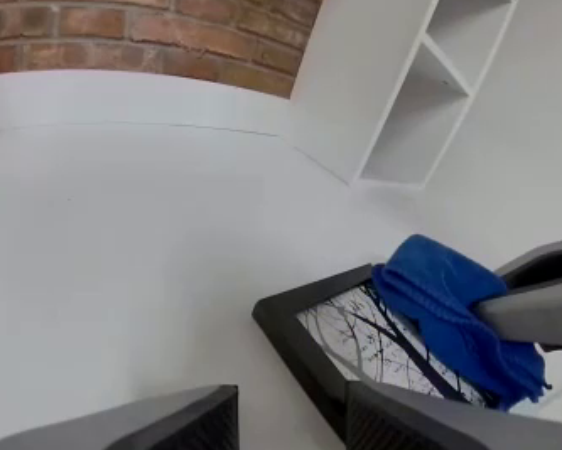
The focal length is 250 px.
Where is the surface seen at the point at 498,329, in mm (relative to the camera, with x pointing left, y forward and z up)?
(-135, 119, -62)

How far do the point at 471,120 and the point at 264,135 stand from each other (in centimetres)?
55.0

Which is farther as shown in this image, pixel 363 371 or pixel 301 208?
pixel 301 208

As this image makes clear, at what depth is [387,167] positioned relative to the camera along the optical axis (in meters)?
0.634

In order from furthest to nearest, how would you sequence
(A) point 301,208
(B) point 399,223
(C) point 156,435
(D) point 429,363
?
(B) point 399,223
(A) point 301,208
(D) point 429,363
(C) point 156,435

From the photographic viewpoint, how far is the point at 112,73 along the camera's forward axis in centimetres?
32.6

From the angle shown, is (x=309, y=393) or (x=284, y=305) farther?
(x=284, y=305)

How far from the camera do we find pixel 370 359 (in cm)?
12.7

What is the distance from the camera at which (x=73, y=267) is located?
0.131 meters

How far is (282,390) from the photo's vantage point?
111 millimetres

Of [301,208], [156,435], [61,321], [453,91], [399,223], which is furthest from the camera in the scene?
[453,91]

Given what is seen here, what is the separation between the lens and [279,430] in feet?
0.307

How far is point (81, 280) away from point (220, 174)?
0.198 meters

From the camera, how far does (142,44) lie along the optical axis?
0.380m

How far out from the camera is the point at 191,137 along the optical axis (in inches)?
15.09

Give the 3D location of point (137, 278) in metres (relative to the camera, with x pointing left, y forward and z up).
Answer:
(0.087, 0.140, -0.031)

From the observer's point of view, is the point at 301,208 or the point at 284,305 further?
the point at 301,208

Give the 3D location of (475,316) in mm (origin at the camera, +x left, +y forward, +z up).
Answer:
(-125, 132, -56)

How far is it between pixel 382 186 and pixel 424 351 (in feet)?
1.269

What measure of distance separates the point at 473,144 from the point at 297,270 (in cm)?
65.8

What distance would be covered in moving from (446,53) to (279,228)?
61.6 cm

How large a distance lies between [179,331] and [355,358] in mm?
96

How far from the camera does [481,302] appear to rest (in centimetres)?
13.2
